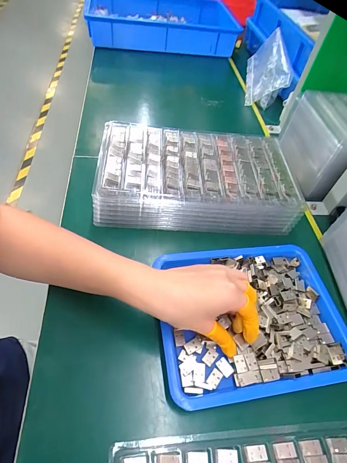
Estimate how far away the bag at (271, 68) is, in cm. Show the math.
Opposite edges: (273, 32), (267, 107)
Actual size ~ 18.5 cm
Size in pixels = sqrt((273 - 267)**2 + (107 - 32)**2) = 75 px
Focal length ~ 290 px
Distance from the camera = focal length * actual size / size in pixels = 290 * 18.5 / 75 = 71.5 cm
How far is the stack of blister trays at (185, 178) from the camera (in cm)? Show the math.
Opposite edges: (93, 182), (305, 201)
Actual size ~ 33.6 cm
Size in pixels = sqrt((305 - 93)**2 + (201 - 182)**2) = 213 px
Distance from the camera = focal length * actual size / size in pixels = 290 * 33.6 / 213 = 45.7 cm
